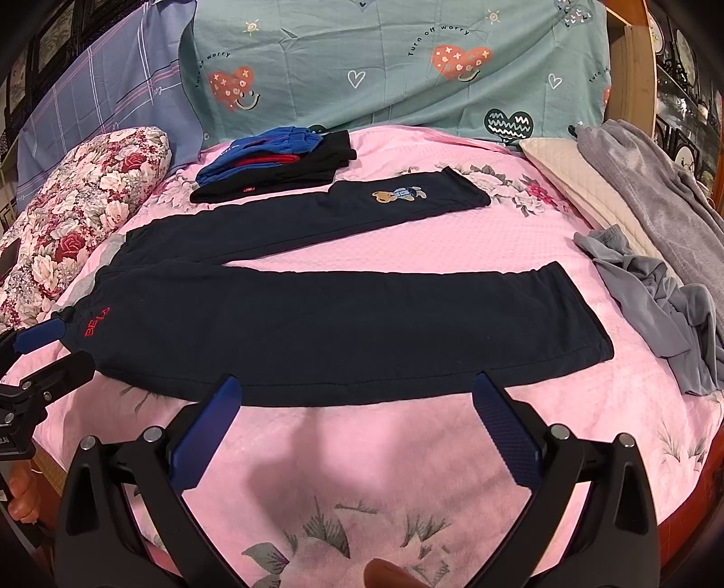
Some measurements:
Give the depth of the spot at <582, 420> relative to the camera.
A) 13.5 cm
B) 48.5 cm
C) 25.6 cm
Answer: A
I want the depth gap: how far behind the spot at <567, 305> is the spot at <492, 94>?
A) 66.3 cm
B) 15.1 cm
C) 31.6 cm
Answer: C
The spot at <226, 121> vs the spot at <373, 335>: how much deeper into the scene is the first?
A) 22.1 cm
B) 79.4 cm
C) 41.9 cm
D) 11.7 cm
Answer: C
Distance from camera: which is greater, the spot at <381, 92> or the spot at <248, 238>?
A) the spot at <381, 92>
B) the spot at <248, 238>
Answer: A
